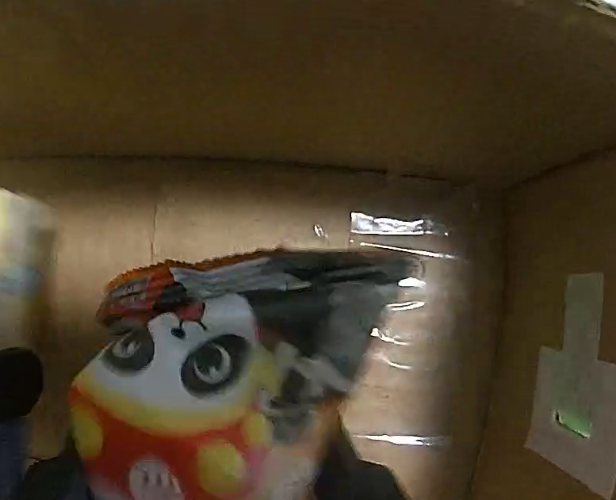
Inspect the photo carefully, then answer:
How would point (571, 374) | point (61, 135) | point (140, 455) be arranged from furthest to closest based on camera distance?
point (61, 135) → point (571, 374) → point (140, 455)

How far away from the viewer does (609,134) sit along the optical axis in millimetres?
95

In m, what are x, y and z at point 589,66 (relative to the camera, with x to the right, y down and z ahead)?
(0.051, -0.033, 0.072)

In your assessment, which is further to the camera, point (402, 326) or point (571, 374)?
point (402, 326)

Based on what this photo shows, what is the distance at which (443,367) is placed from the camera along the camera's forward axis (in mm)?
157

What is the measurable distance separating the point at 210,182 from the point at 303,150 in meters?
0.034

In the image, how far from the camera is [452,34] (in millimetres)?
73

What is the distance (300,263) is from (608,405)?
0.252 ft

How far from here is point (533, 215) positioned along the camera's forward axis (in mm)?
138

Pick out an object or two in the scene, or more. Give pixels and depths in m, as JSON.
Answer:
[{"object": "cardboard box", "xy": [210, 74], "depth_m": 0.094}, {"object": "panda snack bag", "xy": [202, 424], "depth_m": 0.084}]

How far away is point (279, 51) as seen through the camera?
0.084 m

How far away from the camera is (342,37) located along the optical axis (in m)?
0.078

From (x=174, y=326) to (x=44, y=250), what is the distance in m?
0.092

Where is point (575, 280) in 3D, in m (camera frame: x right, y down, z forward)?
(0.070, 0.006, 0.113)

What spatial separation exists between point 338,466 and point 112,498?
4.7 cm

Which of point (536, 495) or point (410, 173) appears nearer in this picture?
point (536, 495)

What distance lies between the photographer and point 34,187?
6.07 inches

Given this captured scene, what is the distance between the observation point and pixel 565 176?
120 mm
